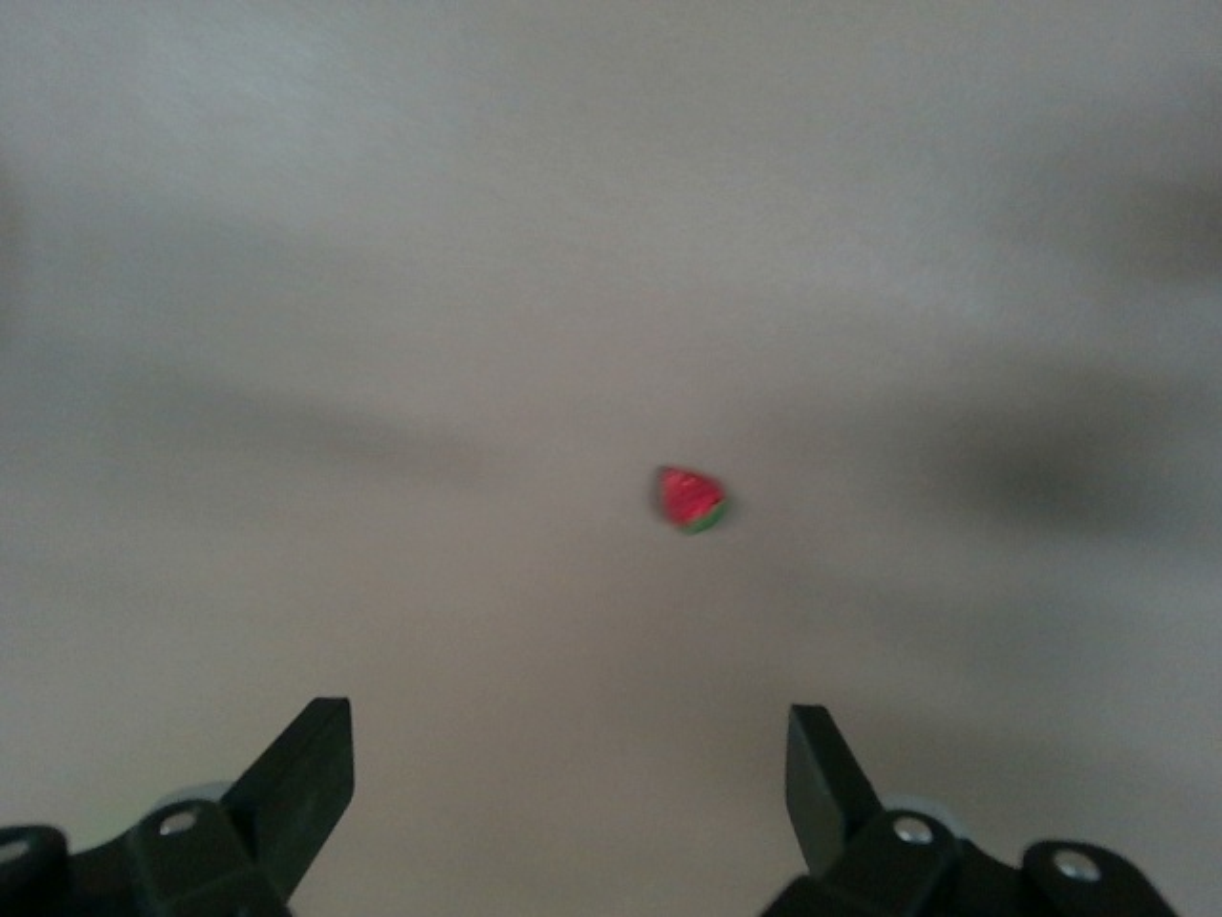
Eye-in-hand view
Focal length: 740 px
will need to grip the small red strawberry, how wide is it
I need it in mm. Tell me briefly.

Best guess: 40 millimeters.

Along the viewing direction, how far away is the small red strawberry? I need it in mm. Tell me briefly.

I'd estimate 402 millimeters.

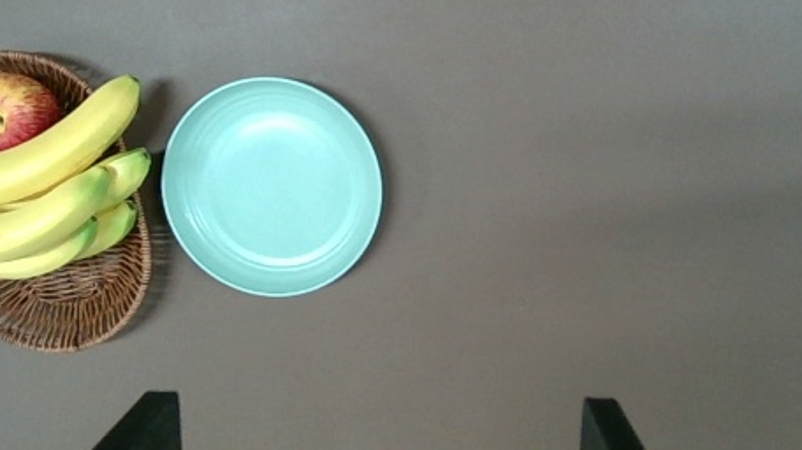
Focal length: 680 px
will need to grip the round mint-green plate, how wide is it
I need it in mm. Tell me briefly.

Best guess: 199 millimeters.

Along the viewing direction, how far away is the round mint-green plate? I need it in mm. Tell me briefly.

I'd estimate 625 millimeters.

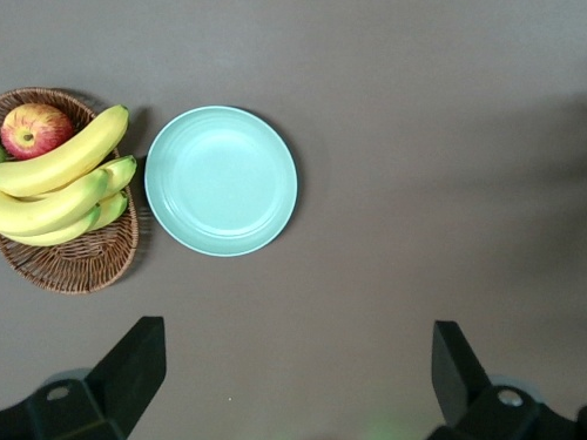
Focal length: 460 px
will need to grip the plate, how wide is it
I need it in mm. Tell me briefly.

Best guess: 198 millimeters.

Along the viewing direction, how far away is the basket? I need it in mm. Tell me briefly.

I'd estimate 628 millimeters.

